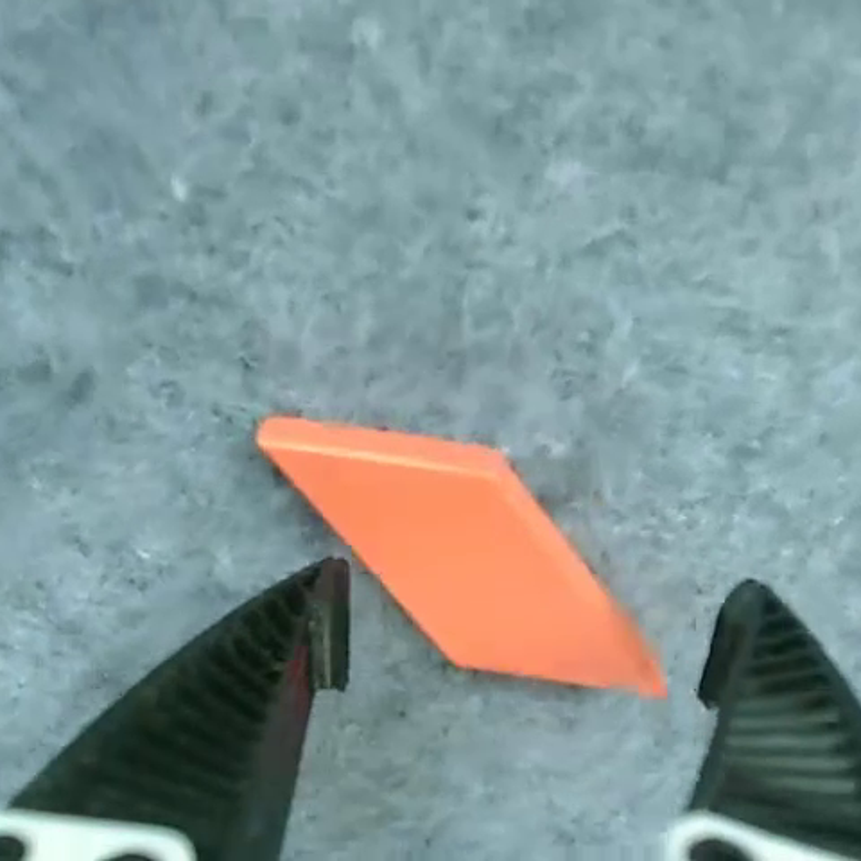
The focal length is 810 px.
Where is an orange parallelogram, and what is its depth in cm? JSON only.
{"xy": [438, 515], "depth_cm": 12.0}
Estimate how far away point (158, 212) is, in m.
0.114
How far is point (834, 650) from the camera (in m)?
0.140
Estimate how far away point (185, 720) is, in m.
0.090
